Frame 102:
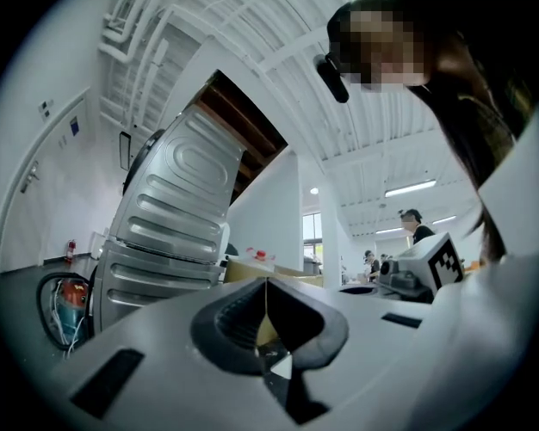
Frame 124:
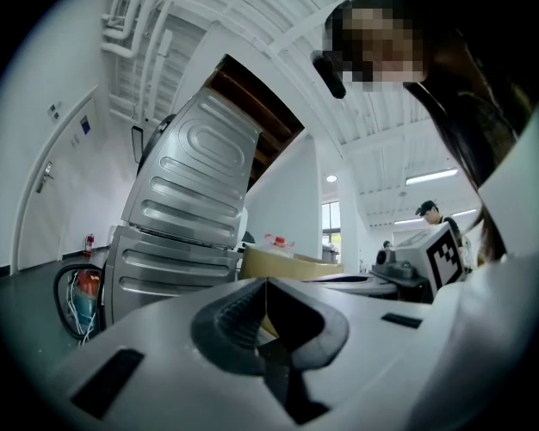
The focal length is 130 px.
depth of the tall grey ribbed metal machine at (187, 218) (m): 0.4
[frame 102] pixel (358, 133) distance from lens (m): 1.5
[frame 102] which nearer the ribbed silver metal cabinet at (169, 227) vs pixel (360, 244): ribbed silver metal cabinet at (169, 227)
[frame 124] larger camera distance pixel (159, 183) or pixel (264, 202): pixel (264, 202)
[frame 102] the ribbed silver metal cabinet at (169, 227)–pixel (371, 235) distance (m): 5.8
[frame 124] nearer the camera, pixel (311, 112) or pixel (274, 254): pixel (274, 254)
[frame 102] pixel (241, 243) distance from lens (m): 1.7
